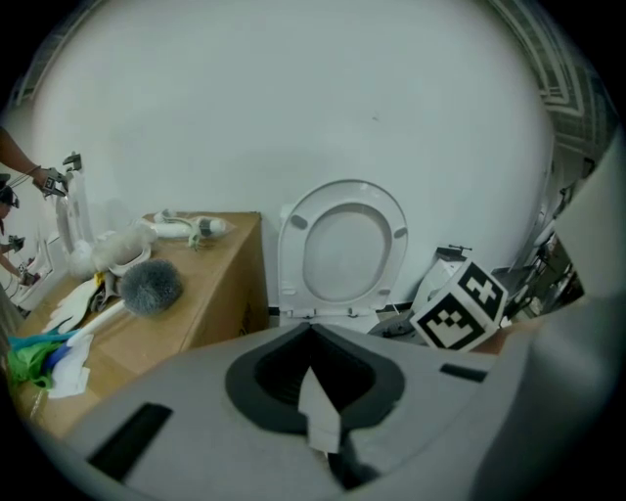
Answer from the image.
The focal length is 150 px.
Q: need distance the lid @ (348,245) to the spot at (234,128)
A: Close to 52.5 centimetres.
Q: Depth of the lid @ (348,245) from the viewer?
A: It's 37.6 centimetres away.
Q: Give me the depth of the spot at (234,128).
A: I'd estimate 37.3 centimetres.
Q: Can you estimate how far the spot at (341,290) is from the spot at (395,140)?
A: Around 57.1 centimetres, point to point.
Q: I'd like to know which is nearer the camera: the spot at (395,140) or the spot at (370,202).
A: That's the spot at (370,202).
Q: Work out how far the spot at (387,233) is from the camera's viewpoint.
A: About 36.2 centimetres from the camera.
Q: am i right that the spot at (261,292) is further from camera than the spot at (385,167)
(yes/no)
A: Yes.
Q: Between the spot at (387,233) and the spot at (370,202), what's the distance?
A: I'd say 10.2 centimetres.
